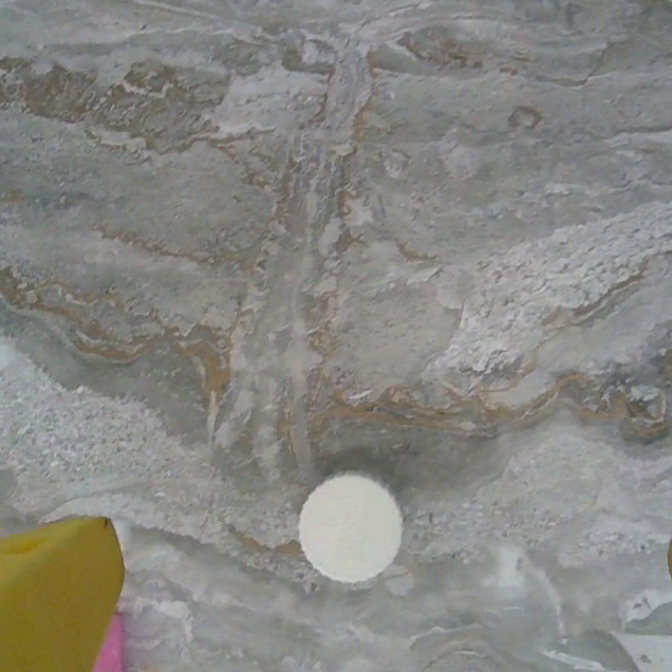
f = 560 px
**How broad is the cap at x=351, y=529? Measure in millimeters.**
Approximately 42 millimeters.

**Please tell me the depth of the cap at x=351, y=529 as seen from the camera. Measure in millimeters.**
Approximately 218 millimeters.

